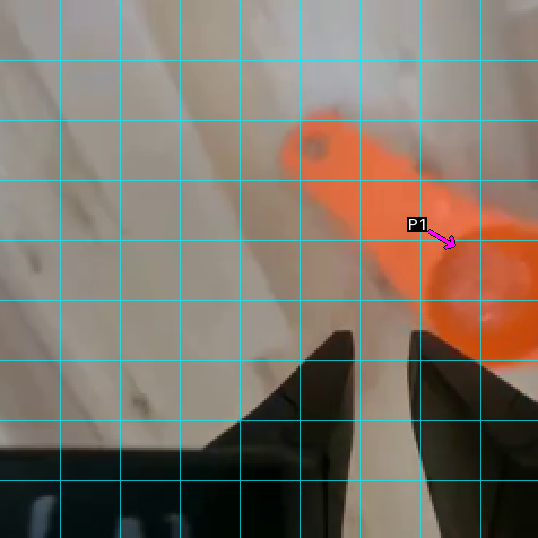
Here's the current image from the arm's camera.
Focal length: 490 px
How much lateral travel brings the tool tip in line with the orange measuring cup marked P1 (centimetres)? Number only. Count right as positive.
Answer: 3.5
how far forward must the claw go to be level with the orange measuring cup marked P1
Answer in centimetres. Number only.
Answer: 8.7
